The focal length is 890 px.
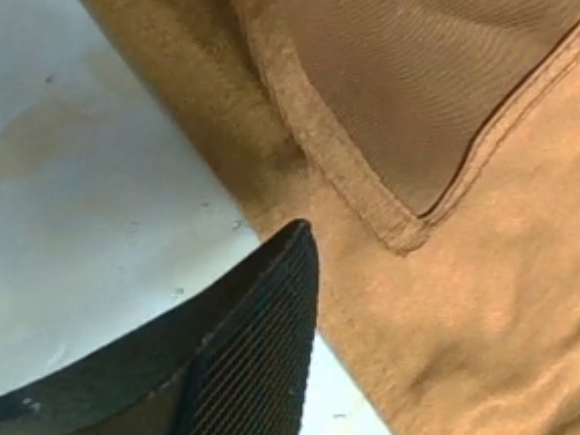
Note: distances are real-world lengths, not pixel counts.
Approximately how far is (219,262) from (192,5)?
0.151 feet

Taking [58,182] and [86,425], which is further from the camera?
[58,182]

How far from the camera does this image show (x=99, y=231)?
145 mm

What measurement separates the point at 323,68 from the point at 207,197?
29mm

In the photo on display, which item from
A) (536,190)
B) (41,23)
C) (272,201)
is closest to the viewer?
(41,23)

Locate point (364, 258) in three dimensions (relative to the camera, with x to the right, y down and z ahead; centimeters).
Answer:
(1.5, 0.8, 17.7)

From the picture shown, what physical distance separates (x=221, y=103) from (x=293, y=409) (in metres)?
0.050

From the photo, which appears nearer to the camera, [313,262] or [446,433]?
[313,262]

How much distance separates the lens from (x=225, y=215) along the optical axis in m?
0.156

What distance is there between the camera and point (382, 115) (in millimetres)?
165

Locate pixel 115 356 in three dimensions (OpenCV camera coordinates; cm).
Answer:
(-1.7, 1.4, 9.7)

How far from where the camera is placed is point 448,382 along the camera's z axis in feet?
0.683

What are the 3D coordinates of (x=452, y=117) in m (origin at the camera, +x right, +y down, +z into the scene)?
(0.033, -0.020, 0.175)

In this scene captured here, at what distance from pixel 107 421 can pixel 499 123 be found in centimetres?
12.8

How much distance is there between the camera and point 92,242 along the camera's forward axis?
14.6 cm

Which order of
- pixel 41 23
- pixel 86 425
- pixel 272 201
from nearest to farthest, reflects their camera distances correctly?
pixel 86 425, pixel 41 23, pixel 272 201

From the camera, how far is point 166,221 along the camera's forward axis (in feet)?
0.495

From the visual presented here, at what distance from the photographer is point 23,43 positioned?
0.419 feet

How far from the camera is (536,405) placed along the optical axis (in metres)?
0.234

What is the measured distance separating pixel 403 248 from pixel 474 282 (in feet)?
0.090

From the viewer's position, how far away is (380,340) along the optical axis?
0.189 meters

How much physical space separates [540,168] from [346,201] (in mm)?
55

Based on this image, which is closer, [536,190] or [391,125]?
[391,125]
